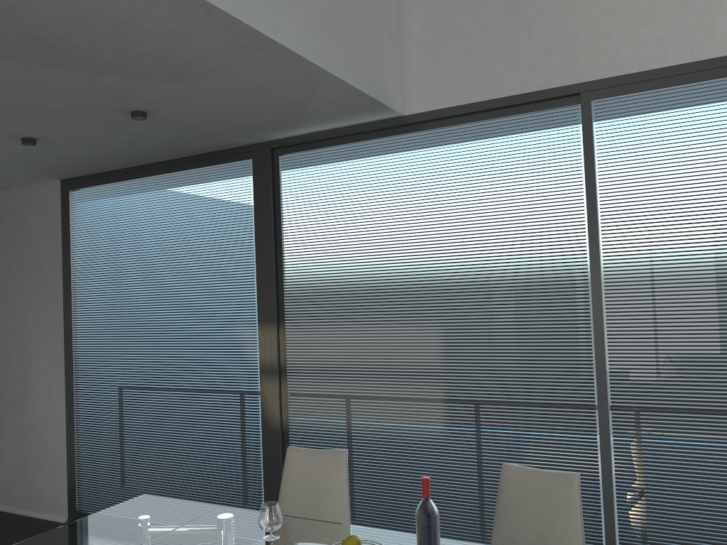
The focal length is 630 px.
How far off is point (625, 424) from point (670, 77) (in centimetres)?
168

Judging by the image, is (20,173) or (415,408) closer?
(415,408)

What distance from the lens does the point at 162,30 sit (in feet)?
7.82

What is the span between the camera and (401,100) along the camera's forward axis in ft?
11.9

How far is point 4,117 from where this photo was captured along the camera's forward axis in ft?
11.1

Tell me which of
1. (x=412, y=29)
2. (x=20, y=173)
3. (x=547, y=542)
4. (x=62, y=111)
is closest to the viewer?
(x=547, y=542)

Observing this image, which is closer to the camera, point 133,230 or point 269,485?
point 269,485

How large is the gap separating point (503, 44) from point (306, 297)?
6.13 ft

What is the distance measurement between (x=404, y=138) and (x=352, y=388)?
1513mm

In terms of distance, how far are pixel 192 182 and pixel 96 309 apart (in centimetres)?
132

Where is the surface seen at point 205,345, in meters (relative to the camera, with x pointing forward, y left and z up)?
(4.32, 1.08, -0.50)

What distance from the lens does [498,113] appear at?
3.41 metres

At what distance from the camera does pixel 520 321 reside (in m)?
3.32

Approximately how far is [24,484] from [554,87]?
5018 millimetres

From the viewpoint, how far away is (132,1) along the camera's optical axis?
215 centimetres

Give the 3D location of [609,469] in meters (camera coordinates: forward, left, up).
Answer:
(3.10, -1.21, -0.97)

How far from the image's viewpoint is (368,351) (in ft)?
12.3

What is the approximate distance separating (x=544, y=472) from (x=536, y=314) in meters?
1.02

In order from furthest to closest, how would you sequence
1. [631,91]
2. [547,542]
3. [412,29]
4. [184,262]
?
[184,262] → [412,29] → [631,91] → [547,542]

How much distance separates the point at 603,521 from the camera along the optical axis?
123 inches

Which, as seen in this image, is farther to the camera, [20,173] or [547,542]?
[20,173]

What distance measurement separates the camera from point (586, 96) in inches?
125

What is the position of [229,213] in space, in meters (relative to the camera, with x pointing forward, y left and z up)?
(4.25, 0.90, 0.40)
